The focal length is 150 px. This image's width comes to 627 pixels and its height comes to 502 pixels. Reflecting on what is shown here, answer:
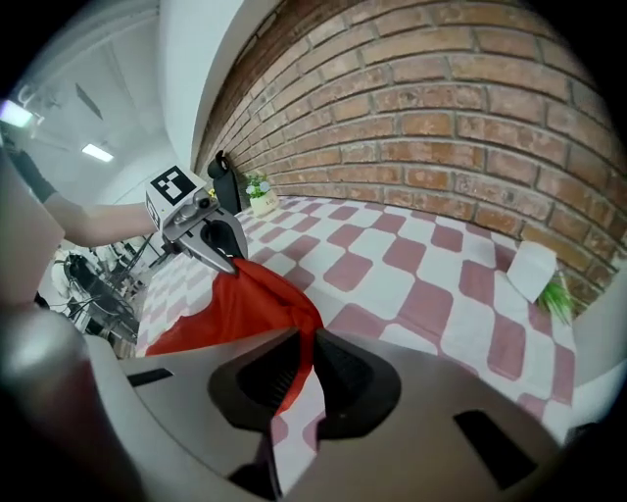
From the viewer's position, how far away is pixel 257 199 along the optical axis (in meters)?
0.58

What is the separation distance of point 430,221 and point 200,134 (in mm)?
1678

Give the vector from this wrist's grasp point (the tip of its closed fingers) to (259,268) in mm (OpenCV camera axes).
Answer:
(-61, -36, 86)

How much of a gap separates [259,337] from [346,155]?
47.4 centimetres

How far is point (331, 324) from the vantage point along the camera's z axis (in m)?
0.19

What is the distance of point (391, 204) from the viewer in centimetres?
37.9

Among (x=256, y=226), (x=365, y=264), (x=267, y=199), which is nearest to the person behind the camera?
(x=365, y=264)

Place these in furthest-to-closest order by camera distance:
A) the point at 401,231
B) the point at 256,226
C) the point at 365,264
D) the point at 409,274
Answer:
1. the point at 256,226
2. the point at 401,231
3. the point at 365,264
4. the point at 409,274

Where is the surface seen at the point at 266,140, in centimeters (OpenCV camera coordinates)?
(-19.3, -51.8, 55.4)

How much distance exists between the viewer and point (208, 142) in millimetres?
1027

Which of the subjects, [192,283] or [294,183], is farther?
[294,183]

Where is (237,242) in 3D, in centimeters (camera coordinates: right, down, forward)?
(-11.8, -2.1, 22.7)

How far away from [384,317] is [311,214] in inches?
15.03

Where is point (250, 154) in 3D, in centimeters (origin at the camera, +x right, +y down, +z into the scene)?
(-33.7, -57.5, 71.0)

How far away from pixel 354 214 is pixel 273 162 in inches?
19.46

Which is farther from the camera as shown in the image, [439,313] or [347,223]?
[347,223]

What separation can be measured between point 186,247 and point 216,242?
73mm

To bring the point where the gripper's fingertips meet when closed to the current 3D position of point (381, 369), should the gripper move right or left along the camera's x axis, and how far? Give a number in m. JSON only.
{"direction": "right", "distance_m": 0.038}

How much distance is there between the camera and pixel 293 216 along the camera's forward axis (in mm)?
504

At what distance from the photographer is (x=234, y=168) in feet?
3.18

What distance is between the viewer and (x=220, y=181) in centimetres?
100.5

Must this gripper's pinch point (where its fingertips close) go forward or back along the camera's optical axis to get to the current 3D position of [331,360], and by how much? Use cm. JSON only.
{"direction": "back", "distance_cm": 2.5}

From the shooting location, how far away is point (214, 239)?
0.814 feet

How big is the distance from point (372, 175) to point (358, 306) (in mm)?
354

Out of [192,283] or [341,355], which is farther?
[192,283]

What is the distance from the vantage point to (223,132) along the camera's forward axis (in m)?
0.75

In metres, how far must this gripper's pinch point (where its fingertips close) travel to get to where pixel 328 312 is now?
0.11
